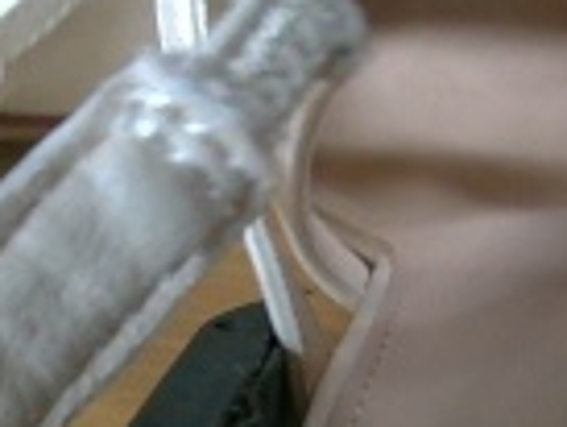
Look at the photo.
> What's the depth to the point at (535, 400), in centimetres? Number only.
7.6
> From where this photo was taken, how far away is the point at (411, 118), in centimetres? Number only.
12.0
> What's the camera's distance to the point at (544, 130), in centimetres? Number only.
11.2
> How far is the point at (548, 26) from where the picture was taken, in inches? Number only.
5.2
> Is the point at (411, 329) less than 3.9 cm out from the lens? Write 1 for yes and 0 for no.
0
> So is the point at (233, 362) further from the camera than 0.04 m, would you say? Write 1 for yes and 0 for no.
1
